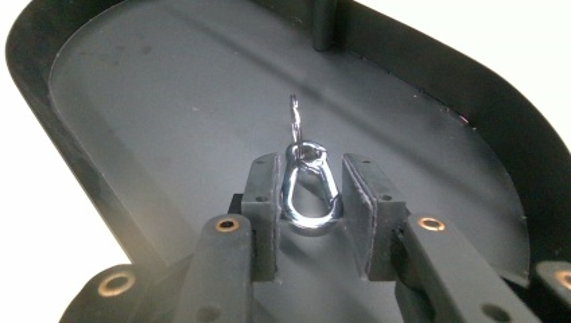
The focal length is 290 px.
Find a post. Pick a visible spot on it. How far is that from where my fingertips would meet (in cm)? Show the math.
Where the fingertips would meet: at (308, 178), depth: about 11.2 cm
Post: at (323, 23), depth: about 16.6 cm
Forward = object depth - fingertip depth = 16.6 - 11.2 = 5.4 cm
Right of the fingertips: about 1.3 cm
Down from the fingertips: about -8.5 cm
Straight-line distance = sqrt(forward^2 + right^2 + down^2) = sqrt(5.4^2 + 1.3^2 + (-8.5)^2) = 10.2 cm
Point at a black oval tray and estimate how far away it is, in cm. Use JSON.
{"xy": [167, 101], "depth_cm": 16.5}
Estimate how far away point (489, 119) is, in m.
0.134
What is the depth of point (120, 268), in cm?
6.1
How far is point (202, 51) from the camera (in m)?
0.186
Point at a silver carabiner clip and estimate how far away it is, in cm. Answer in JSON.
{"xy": [309, 197], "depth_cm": 11.5}
